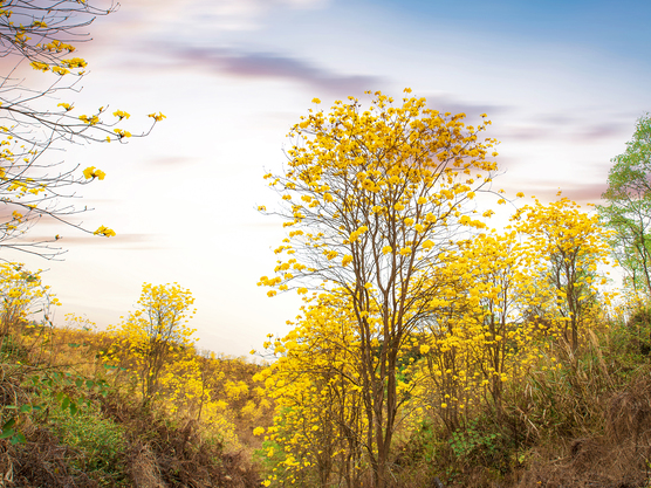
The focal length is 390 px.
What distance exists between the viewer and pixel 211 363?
1112 inches

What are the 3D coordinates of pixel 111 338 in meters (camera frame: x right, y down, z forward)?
(-7.75, 3.52, 17.06)

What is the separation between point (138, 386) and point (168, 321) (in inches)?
87.9

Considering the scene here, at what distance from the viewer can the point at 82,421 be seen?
872 cm

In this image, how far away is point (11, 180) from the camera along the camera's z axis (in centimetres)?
399

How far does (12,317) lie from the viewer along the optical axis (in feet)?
20.0

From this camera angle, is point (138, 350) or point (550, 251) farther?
point (138, 350)

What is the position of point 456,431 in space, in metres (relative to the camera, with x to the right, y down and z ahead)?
(3.26, 4.49, 9.22)

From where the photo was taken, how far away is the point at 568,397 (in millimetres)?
6832

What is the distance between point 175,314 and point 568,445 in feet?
44.3

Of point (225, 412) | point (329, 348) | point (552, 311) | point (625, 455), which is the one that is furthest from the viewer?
point (225, 412)

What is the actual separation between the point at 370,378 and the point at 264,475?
1949cm

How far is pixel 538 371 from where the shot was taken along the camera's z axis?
8110mm

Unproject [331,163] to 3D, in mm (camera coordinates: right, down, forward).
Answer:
(206, -1392, 6638)

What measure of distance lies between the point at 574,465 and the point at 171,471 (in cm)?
996

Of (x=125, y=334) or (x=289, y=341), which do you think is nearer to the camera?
(x=289, y=341)

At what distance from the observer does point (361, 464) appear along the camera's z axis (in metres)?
9.39

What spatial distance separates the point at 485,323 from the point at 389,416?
16.3 ft

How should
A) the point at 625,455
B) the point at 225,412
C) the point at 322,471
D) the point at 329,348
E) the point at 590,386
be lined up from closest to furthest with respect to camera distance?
the point at 625,455 → the point at 590,386 → the point at 329,348 → the point at 322,471 → the point at 225,412

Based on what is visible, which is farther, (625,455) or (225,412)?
(225,412)

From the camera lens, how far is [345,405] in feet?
38.5

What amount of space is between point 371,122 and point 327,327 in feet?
18.0

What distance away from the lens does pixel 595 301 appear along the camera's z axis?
11377 mm
